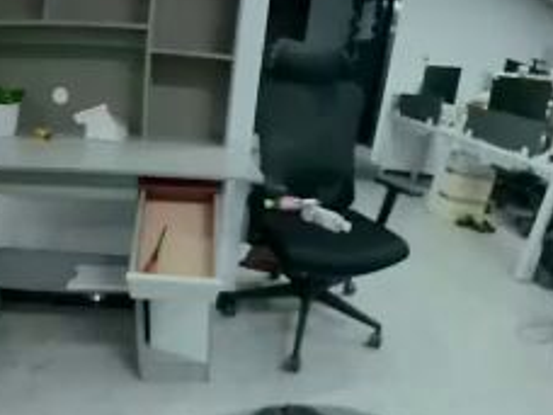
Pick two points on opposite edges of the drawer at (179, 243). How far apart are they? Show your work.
Physical size ≈ 20.6 cm
Edge pixels: (134, 243), (214, 243)
Size in pixels = 214 - 134 = 80 px
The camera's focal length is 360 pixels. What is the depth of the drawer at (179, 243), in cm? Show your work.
Depth = focal length · physical size / size in pixels = 360 · 20.6 / 80 = 92.7 cm
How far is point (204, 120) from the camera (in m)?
1.260
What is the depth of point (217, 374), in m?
1.264
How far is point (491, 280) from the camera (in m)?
2.231
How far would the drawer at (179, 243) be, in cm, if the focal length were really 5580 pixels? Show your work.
Depth = focal length · physical size / size in pixels = 5580 · 20.6 / 80 = 1436.9 cm
